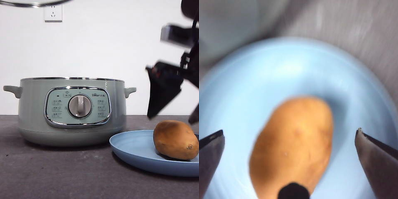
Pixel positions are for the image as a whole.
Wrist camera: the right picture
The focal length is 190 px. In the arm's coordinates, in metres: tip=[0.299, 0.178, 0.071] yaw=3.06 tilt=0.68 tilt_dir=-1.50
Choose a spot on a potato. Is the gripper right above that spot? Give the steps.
Potato: pixel (293, 145)
Going straight down, the gripper lands at: (290, 134)
Gap right in the image ≈ 0.003 m
Gap up in the image ≈ -0.007 m
Image right, in the arm's axes = (cos(yaw), sin(yaw)) = (cos(3.06), sin(3.06)) = (-0.997, 0.082)
Image up, in the arm's axes = (-sin(yaw), cos(yaw)) = (-0.082, -0.997)
Move = gap right × image right + gap up × image up = 0.003 × (-0.997, 0.082) + (-0.007) × (-0.082, -0.997) = (-0.002, 0.007) m
Target = tip + move = (0.299, 0.178) + (-0.002, 0.007) = (0.297, 0.185) m
Length of the move = √((-0.002)² + 0.007²) = 0.007 m
Lined up (within 0.02 m)? 0.007 < 0.02, so yes
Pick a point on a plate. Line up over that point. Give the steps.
Plate: pixel (279, 74)
Going straight down, the gripper lands at: (290, 134)
Gap right in the image ≈ -0.018 m
Gap up in the image ≈ 0.068 m
Image right, in the arm's axes = (cos(yaw), sin(yaw)) = (cos(3.06), sin(3.06)) = (-0.997, 0.082)
Image up, in the arm's axes = (-sin(yaw), cos(yaw)) = (-0.082, -0.997)
Move = gap right × image right + gap up × image up = -0.018 × (-0.997, 0.082) + 0.068 × (-0.082, -0.997) = (0.012, -0.069) m
Target = tip + move = (0.299, 0.178) + (0.012, -0.069) = (0.311, 0.109) m
Length of the move = √(0.012² + (-0.069)²) = 0.070 m
Lined up before the move (within 0.02 m)? 0.070 ≥ 0.02, so no
